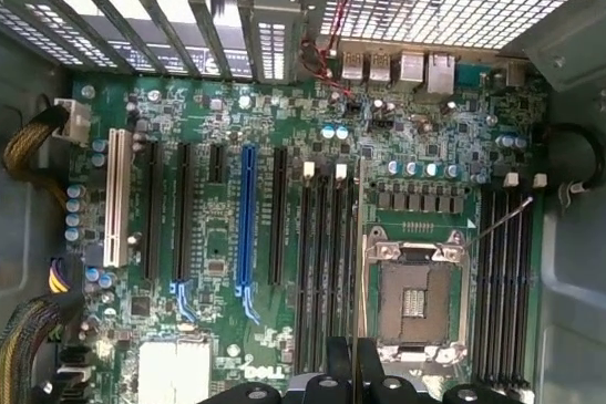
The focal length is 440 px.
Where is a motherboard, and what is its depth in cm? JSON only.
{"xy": [253, 223], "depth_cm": 28.8}
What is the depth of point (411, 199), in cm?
29.2
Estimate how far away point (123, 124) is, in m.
0.282
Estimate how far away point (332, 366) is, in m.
0.124
